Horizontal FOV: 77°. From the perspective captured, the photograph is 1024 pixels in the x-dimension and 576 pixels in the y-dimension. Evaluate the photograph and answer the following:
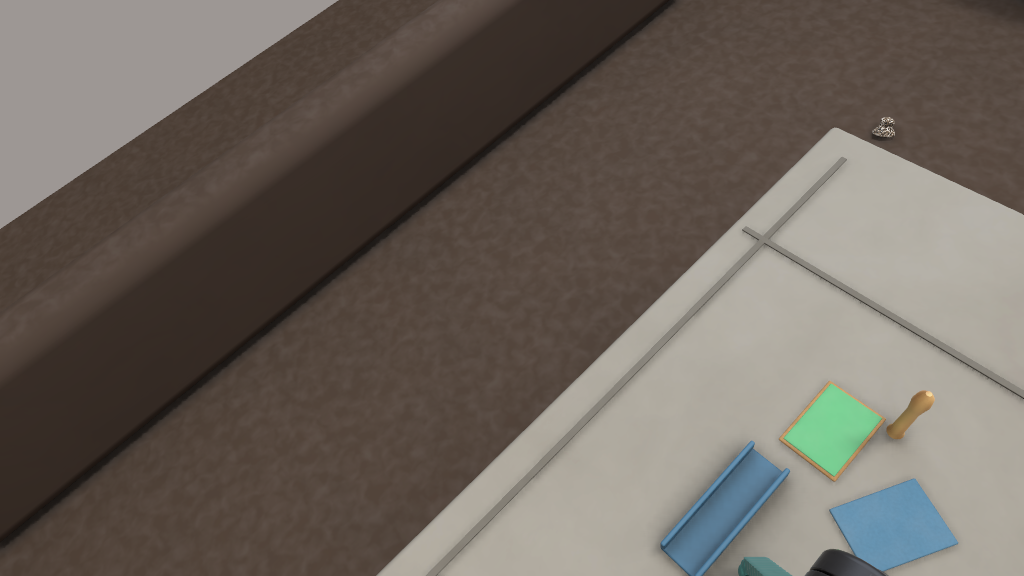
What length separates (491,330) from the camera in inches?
86.35

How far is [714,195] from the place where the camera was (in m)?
2.323

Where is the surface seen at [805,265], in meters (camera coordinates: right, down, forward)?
(0.546, -0.042, 1.207)

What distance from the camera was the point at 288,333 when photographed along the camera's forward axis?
2340 mm

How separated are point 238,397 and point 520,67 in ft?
5.149

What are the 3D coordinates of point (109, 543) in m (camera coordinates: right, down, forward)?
(-1.261, 0.800, 2.034)

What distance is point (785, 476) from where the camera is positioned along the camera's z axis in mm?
989

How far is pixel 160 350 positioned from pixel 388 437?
773 millimetres

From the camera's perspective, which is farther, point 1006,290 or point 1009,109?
point 1009,109

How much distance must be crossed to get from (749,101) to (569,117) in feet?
2.308

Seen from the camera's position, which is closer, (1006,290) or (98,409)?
(1006,290)

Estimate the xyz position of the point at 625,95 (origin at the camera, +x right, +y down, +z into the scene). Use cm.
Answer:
(46.7, -79.3, 267.4)

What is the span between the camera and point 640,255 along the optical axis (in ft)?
7.365

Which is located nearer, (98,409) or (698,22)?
(98,409)

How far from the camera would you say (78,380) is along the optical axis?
191.5 cm

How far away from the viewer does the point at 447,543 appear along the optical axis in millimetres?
1062

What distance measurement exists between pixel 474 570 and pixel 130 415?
1.609m

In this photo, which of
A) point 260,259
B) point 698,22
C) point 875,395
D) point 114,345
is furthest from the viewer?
point 698,22

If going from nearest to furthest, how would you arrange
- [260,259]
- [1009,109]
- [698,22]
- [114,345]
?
[114,345] → [260,259] → [1009,109] → [698,22]

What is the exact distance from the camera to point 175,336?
6.774ft

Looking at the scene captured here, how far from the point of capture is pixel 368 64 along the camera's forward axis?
2.111 meters

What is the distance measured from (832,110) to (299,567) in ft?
7.892

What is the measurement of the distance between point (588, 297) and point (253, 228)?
3.617 ft
